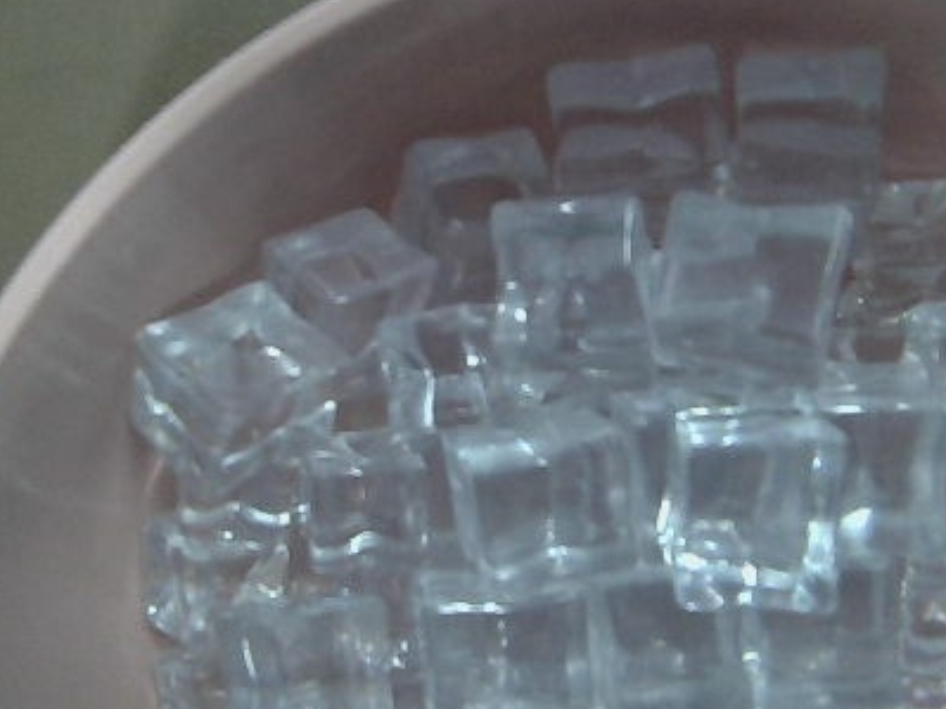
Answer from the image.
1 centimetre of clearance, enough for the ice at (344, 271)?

nope

